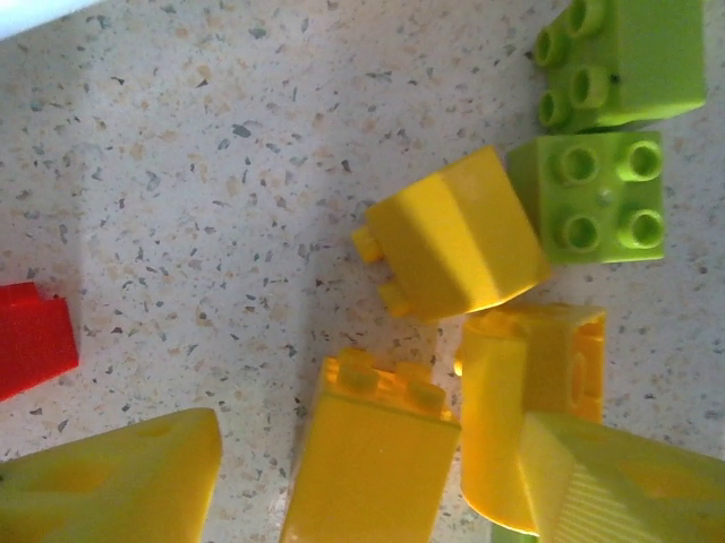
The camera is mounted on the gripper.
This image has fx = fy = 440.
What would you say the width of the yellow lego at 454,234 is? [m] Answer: About 0.033 m across.
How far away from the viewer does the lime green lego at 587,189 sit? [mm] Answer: Its depth is about 105 mm.
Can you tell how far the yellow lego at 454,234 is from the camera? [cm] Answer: Estimated at 9.4 cm.
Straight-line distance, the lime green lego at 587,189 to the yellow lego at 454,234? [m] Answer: The distance is about 0.038 m.
